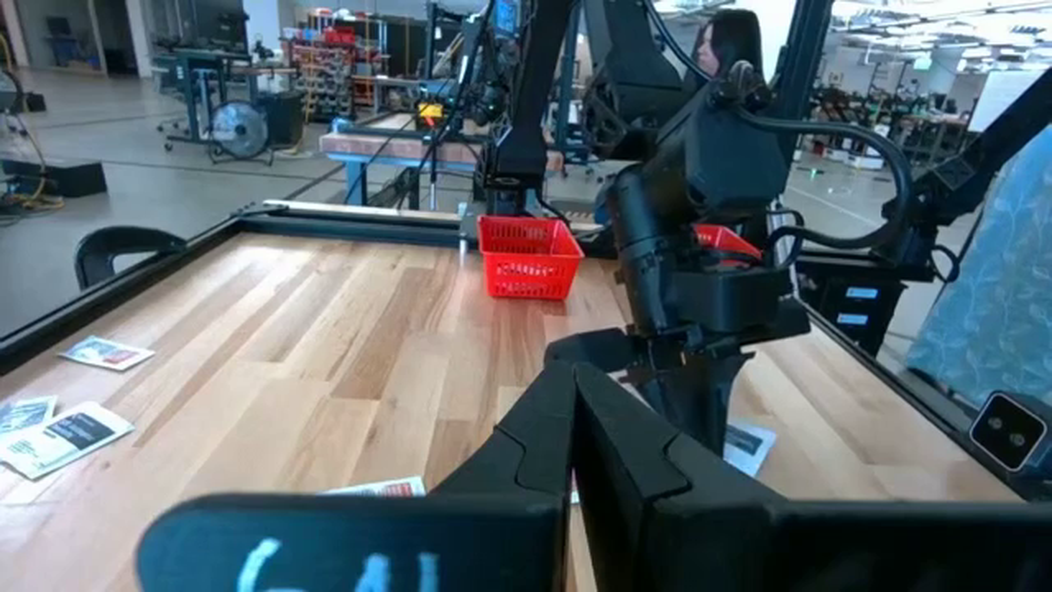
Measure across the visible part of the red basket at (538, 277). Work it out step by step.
Real size ≈ 10.6 cm
Edges: (484, 256), (579, 260)
Apparent size = √((579 - 484)² + (260 - 256)²) = 95 px
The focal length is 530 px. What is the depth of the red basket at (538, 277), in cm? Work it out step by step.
Depth = focal length × real size / apparent size = 530 × 10.6 / 95 = 59.1 cm
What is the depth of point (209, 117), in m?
3.958
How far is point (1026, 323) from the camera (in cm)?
196.8
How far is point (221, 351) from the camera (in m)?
0.460
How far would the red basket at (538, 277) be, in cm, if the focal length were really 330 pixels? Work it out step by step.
Depth = focal length × real size / apparent size = 330 × 10.6 / 95 = 36.8 cm
